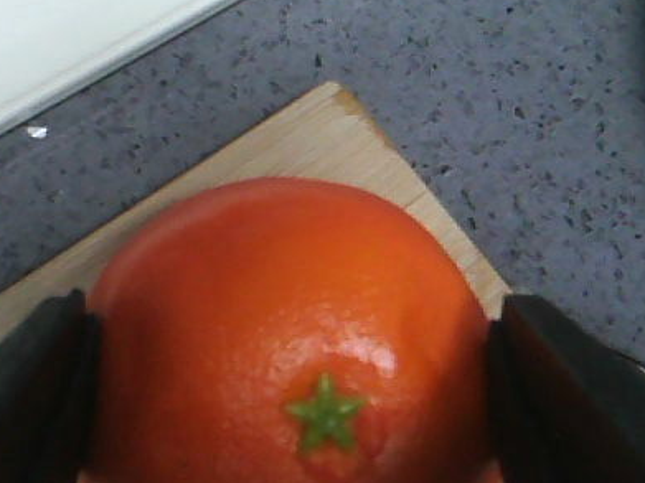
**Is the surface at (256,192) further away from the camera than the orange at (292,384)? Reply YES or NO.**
YES

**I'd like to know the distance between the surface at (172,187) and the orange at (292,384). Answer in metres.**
approx 0.077m

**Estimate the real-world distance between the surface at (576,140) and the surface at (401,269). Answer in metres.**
I get 0.110m.

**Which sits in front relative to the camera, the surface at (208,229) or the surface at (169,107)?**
That's the surface at (208,229).

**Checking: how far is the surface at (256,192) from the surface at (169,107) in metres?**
Approximately 0.073m.

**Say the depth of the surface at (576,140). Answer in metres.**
It's 0.207m away.

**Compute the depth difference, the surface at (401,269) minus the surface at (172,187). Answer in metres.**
Something like -0.054m.

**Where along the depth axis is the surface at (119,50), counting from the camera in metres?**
Approximately 0.178m.

